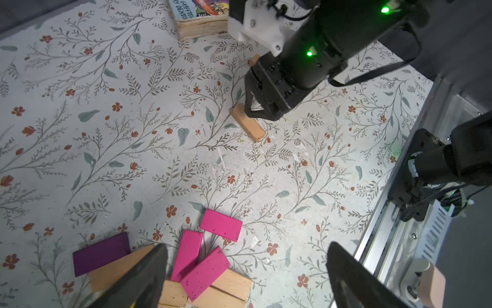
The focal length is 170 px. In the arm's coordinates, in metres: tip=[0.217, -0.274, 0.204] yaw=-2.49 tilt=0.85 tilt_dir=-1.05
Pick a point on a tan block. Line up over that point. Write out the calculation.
Tan block: pixel (234, 284)
Going straight down, the gripper lands at: (228, 235)
Error right in the image ≈ 0.010 m
Error up in the image ≈ -0.058 m
Image right, in the arm's axes = (cos(yaw), sin(yaw)) = (cos(-2.49), sin(-2.49)) = (-0.795, -0.606)
Image up, in the arm's axes = (-sin(yaw), cos(yaw)) = (0.606, -0.795)
Move = error right × image right + error up × image up = 0.010 × (-0.795, -0.606) + (-0.058) × (0.606, -0.795) = (-0.043, 0.040) m
Target = tip + move = (0.217, -0.274) + (-0.043, 0.040) = (0.174, -0.234) m
Distance to move = √((-0.043)² + 0.040²) = 0.059 m
Lined up before moving (within 0.02 m)? 0.059 ≥ 0.02, so no
